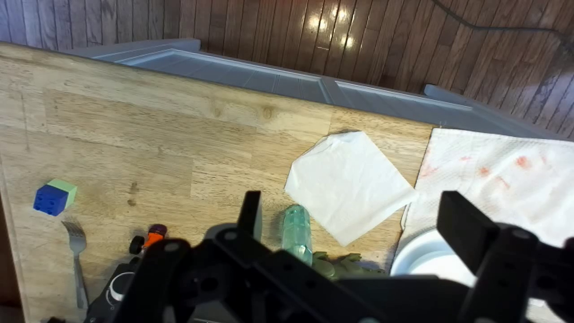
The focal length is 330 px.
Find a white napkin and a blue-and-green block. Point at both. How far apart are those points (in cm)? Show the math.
White napkin: pixel (345, 188), depth ≈ 48.9 cm
Blue-and-green block: pixel (55, 198), depth ≈ 45.3 cm
Gap across the image ≈ 40.6 cm
Depth gap = 48.9 - 45.3 = 3.6 cm
Distance = √(gap across the image² + depth gap²) = √(40.6² + 3.6²) = 40.8 cm
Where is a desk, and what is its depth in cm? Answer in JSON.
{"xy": [134, 117], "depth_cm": 44.5}
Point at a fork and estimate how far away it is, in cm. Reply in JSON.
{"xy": [77, 244], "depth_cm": 52.5}
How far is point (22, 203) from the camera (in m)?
0.50
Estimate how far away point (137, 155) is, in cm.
46.8
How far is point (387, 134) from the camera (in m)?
0.46
